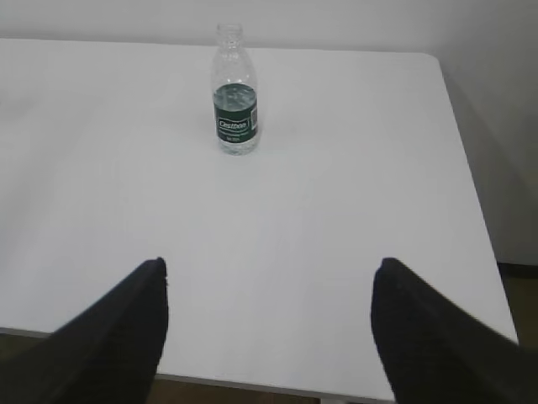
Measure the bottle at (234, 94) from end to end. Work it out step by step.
Real span ≈ 16.9 cm
Edge pixels: (231, 24), (237, 154)
Span in the image = √((237 − 231)² + (154 − 24)²) = 130 px
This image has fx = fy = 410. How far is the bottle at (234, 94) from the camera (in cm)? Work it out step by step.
Depth = focal length × real span ÷ span in the image = 410 × 16.9 ÷ 130 = 53.3 cm
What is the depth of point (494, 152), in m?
0.89
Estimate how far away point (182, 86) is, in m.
0.69
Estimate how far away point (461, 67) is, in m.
0.77
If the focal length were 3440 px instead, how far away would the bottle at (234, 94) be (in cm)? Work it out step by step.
Depth = focal length × real span ÷ span in the image = 3440 × 16.9 ÷ 130 = 447.2 cm
